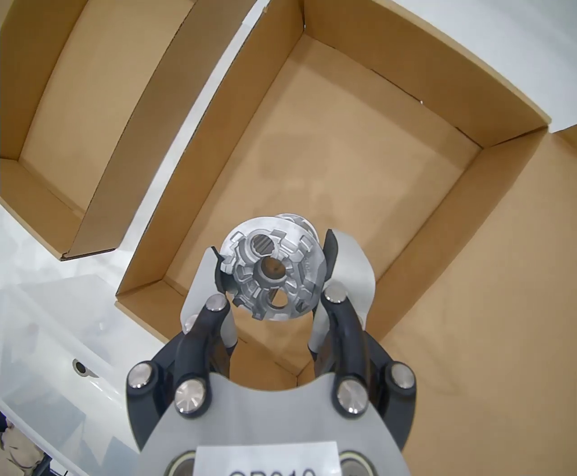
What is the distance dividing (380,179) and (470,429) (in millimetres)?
219

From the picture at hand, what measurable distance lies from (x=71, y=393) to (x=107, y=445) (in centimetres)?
10.1

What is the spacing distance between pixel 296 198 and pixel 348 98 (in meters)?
0.110

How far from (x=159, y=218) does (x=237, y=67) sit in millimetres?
138

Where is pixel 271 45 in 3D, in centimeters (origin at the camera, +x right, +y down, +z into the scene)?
(-1.1, -16.0, 17.3)

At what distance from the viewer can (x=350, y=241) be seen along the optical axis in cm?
10.9

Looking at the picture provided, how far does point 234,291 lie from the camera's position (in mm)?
116

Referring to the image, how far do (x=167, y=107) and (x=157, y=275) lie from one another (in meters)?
0.174

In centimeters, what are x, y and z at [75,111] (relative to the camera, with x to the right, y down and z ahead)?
(-26.2, -15.9, 25.1)

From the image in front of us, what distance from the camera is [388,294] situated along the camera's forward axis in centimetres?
20.1

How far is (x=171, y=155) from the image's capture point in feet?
0.781

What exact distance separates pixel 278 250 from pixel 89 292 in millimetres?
311

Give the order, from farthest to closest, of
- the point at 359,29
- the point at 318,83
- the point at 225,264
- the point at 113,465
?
1. the point at 113,465
2. the point at 318,83
3. the point at 359,29
4. the point at 225,264

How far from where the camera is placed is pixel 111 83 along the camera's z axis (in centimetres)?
23.9

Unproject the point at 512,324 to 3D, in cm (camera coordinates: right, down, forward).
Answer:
(16.2, 6.1, 14.5)

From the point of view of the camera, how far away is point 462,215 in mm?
174

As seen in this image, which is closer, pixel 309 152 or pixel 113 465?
pixel 309 152

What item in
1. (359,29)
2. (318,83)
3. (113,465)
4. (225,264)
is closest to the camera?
(225,264)

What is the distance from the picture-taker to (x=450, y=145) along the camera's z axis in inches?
7.84

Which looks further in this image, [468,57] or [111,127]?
[111,127]

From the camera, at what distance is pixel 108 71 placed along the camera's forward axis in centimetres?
23.8

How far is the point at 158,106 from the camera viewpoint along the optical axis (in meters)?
0.186

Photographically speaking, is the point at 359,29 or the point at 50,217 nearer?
the point at 359,29
